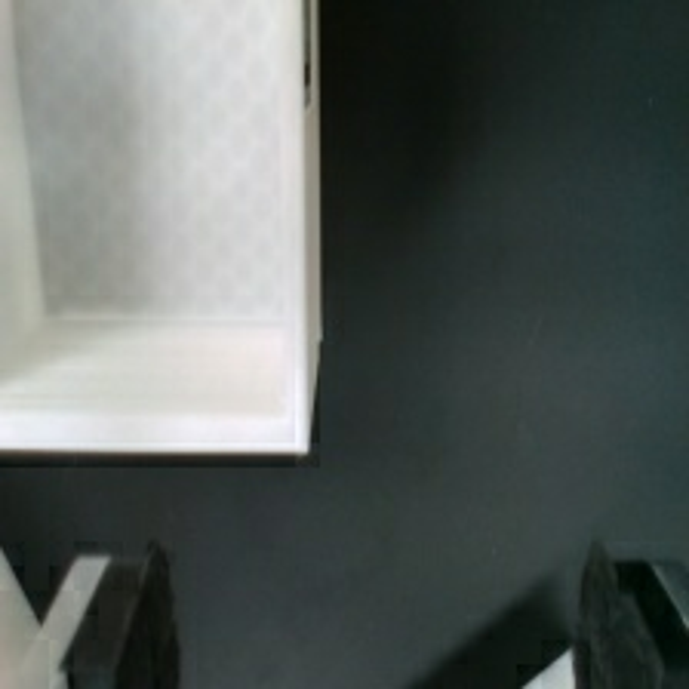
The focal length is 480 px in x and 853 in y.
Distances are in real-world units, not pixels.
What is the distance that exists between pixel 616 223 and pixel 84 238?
0.496ft

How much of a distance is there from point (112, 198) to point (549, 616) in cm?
15.3

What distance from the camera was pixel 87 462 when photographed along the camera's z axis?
152 mm

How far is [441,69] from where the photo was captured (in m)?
0.131

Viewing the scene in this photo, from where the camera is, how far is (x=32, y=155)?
135 millimetres

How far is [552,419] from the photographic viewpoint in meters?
0.149

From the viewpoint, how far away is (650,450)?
0.151 m

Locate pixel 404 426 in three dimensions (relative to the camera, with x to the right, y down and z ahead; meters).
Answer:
(0.017, 0.015, 0.149)

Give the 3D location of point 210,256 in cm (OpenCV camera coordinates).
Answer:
(-4.0, -1.3, 13.9)

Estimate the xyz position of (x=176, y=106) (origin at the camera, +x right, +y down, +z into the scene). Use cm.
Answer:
(-4.7, -3.6, 13.3)

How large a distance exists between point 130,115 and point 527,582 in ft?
0.473

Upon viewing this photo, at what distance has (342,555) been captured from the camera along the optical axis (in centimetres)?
15.7

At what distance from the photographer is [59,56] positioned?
13.1 cm

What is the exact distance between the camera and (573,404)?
0.148 m

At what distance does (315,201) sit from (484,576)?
88mm

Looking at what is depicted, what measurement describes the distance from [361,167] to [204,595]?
0.306 feet

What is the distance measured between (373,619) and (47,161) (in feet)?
0.409

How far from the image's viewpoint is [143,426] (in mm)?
106
